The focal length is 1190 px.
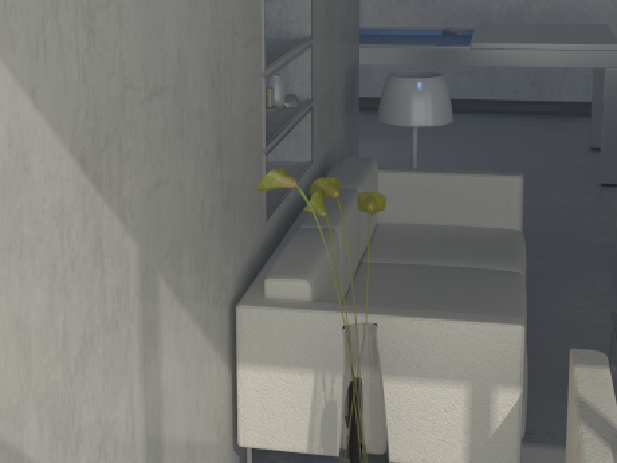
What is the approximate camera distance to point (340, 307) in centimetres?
344

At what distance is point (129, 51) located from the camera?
96.6 inches

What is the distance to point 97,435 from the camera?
2.39 m

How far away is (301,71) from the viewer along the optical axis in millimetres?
4734

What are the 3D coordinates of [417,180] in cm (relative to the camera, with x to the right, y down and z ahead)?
(46, -22, 510)

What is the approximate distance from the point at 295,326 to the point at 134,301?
3.02ft

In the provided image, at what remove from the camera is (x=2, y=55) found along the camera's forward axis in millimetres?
1824

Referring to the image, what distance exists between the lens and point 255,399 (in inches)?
139

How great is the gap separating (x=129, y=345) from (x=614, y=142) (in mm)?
5259

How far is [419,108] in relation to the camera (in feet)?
17.8

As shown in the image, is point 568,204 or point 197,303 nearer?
point 197,303

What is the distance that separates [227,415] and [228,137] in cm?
82

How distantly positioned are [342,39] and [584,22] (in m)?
4.42

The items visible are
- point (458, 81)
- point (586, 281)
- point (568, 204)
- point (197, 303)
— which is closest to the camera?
point (197, 303)

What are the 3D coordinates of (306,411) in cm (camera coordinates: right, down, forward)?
(-1, 51, 350)

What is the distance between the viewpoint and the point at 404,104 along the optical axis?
543 cm

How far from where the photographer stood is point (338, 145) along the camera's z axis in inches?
219

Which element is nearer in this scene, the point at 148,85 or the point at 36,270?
the point at 36,270

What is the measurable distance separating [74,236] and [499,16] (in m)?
7.78

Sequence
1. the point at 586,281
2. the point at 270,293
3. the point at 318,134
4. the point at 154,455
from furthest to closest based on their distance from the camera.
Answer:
1. the point at 586,281
2. the point at 318,134
3. the point at 270,293
4. the point at 154,455

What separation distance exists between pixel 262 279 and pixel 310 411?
1.42ft

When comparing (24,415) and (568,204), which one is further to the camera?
(568,204)

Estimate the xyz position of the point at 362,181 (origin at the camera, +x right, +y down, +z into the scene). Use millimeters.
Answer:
(208, -194, 4663)
